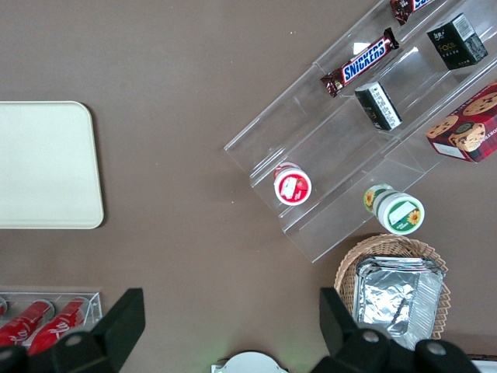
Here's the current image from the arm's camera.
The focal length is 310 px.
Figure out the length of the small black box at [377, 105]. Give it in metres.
Roughly 0.073 m.

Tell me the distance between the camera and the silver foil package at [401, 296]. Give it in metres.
Roughly 0.578 m.

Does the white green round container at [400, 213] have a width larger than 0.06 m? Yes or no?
No.

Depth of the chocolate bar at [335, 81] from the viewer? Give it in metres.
Roughly 0.490 m.

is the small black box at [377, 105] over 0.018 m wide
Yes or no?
Yes.

